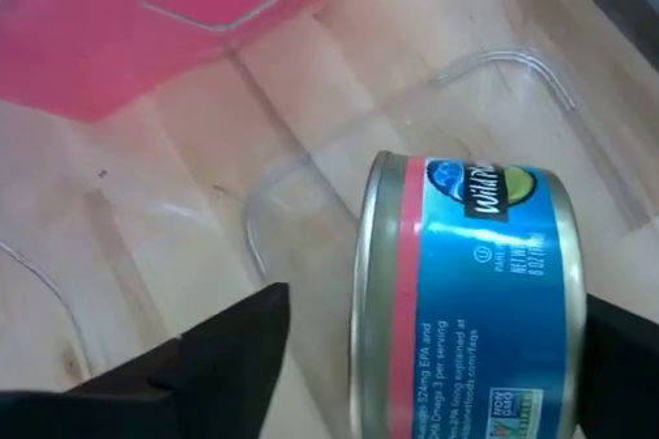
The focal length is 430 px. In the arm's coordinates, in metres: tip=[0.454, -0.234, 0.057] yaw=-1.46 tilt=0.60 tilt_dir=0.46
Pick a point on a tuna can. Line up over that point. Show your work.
Tuna can: pixel (470, 307)
Where the gripper would land: (423, 303)
Offset right in the image ≈ 0.012 m
Offset up in the image ≈ -0.002 m
Image right, in the arm's axes = (cos(yaw), sin(yaw)) = (cos(-1.46), sin(-1.46)) = (0.111, -0.994)
Image up, in the arm's axes = (-sin(yaw), cos(yaw)) = (0.994, 0.111)
Move = offset right × image right + offset up × image up = 0.012 × (0.111, -0.994) + (-0.002) × (0.994, 0.111) = (-0.001, -0.012) m
New position = tip + move = (0.454, -0.234) + (-0.001, -0.012) = (0.453, -0.246) m
Distance to move = √((-0.001)² + (-0.012)²) = 0.012 m
Lined up to begin with (within 0.02 m)? 0.012 < 0.02, so yes
